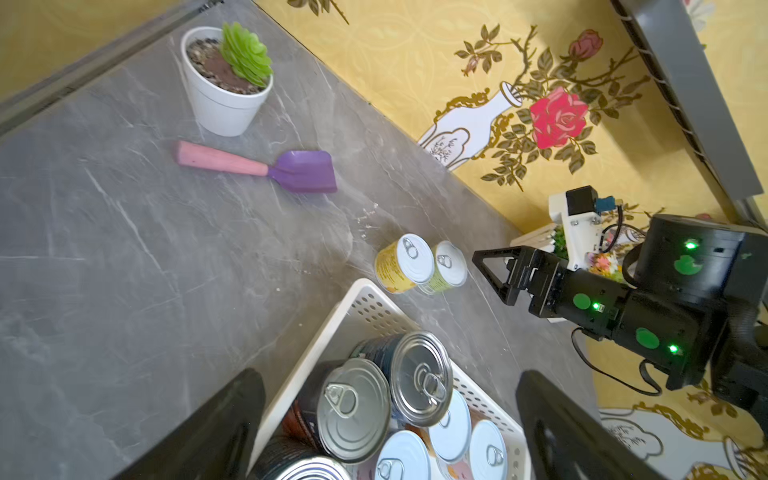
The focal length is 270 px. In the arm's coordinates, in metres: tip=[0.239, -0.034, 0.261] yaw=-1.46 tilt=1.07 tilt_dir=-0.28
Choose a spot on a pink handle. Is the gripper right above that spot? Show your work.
Pink handle: at (193, 155)
Spot straight below the gripper: (246, 382)
Gap right in the picture: about -0.109 m
Gap up in the picture: about 0.215 m
Picture right, in the arm's axes = (cos(yaw), sin(yaw)) = (cos(-1.46), sin(-1.46)) = (0.111, -0.994)
Picture up, in the arm's axes = (-sin(yaw), cos(yaw)) = (0.994, 0.111)
Move = gap right * picture right + gap up * picture up = -0.109 * (0.111, -0.994) + 0.215 * (0.994, 0.111) = (0.202, 0.132) m
New position = tip + move = (0.239, -0.034) + (0.202, 0.132) = (0.441, 0.098) m
Distance to move = sqrt(0.202^2 + 0.132^2) = 0.241 m
Lined up (within 0.02 m)? 0.241 >= 0.02, so no
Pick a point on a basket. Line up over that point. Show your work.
Basket: at (366, 315)
Spot straight below the gripper: (246, 382)
Gap right in the picture: about 0.129 m
Gap up in the picture: about 0.074 m
Picture right, in the arm's axes = (cos(yaw), sin(yaw)) = (cos(-1.46), sin(-1.46)) = (0.111, -0.994)
Picture up, in the arm's axes = (-sin(yaw), cos(yaw)) = (0.994, 0.111)
Move = gap right * picture right + gap up * picture up = 0.129 * (0.111, -0.994) + 0.074 * (0.994, 0.111) = (0.088, -0.120) m
New position = tip + move = (0.239, -0.034) + (0.088, -0.120) = (0.327, -0.154) m
Distance to move = sqrt(0.088^2 + (-0.120)^2) = 0.149 m
Lined up to begin with (within 0.02 m)? 0.149 >= 0.02, so no
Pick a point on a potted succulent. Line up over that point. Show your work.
Potted succulent: at (228, 72)
Spot straight below the gripper: (246, 382)
Gap right in the picture: about -0.100 m
Gap up in the picture: about 0.298 m
Picture right, in the arm's axes = (cos(yaw), sin(yaw)) = (cos(-1.46), sin(-1.46)) = (0.111, -0.994)
Picture up, in the arm's axes = (-sin(yaw), cos(yaw)) = (0.994, 0.111)
Move = gap right * picture right + gap up * picture up = -0.100 * (0.111, -0.994) + 0.298 * (0.994, 0.111) = (0.285, 0.132) m
New position = tip + move = (0.239, -0.034) + (0.285, 0.132) = (0.524, 0.098) m
Distance to move = sqrt(0.285^2 + 0.132^2) = 0.314 m
Lined up to begin with (within 0.02 m)? 0.314 >= 0.02, so no
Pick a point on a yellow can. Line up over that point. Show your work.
Yellow can: at (403, 265)
Spot straight below the gripper: (246, 382)
Gap right in the picture: about 0.170 m
Gap up in the picture: about 0.140 m
Picture right, in the arm's axes = (cos(yaw), sin(yaw)) = (cos(-1.46), sin(-1.46)) = (0.111, -0.994)
Picture up, in the arm's axes = (-sin(yaw), cos(yaw)) = (0.994, 0.111)
Move = gap right * picture right + gap up * picture up = 0.170 * (0.111, -0.994) + 0.140 * (0.994, 0.111) = (0.158, -0.153) m
New position = tip + move = (0.239, -0.034) + (0.158, -0.153) = (0.397, -0.187) m
Distance to move = sqrt(0.158^2 + (-0.153)^2) = 0.220 m
Lined up to begin with (within 0.02 m)? 0.220 >= 0.02, so no
